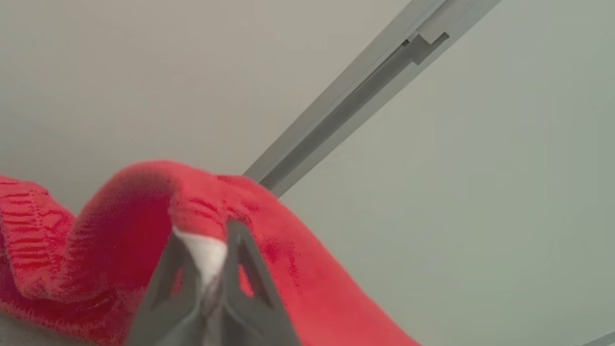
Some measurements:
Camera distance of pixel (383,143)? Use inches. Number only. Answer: 21.0
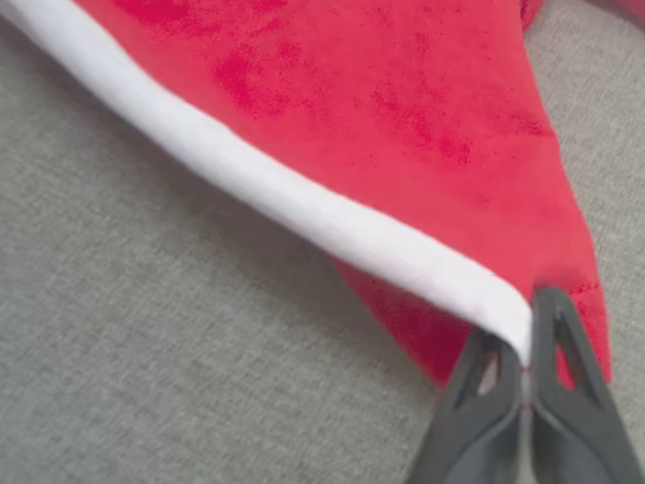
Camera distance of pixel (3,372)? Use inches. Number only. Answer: 5.7
